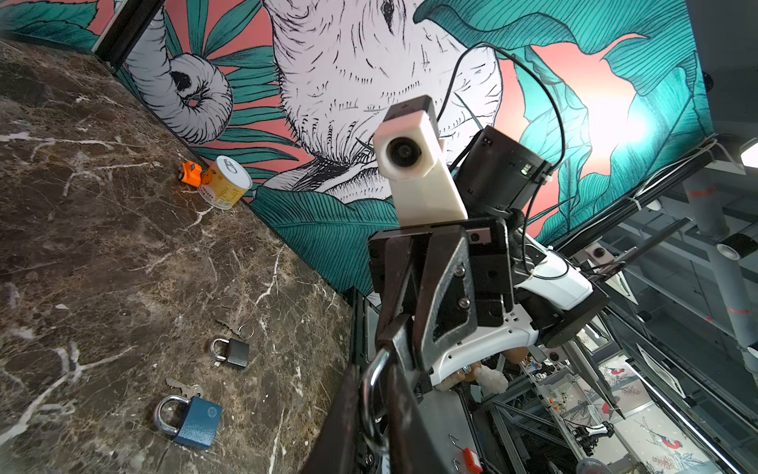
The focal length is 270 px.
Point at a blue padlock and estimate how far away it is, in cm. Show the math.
Location: (201, 417)
Edge pixels: (155, 409), (216, 429)
Size in the image = sqrt((216 - 155)^2 + (429 - 409)^2) = 64 px
Real size ≈ 6.1 cm
Depth = focal length * real size / size in the image = 270 * 6.1 / 64 = 25.7 cm
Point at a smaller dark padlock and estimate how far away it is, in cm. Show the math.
Location: (238, 349)
Edge pixels: (210, 345), (248, 358)
Size in the image = sqrt((248 - 210)^2 + (358 - 345)^2) = 40 px
Real size ≈ 5.0 cm
Depth = focal length * real size / size in the image = 270 * 5.0 / 40 = 33.8 cm
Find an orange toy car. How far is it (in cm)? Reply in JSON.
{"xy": [190, 172], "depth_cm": 47.2}
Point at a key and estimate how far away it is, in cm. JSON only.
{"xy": [190, 390], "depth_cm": 29.2}
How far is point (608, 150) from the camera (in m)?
0.647
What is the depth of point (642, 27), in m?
0.548
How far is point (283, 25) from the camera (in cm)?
54.5
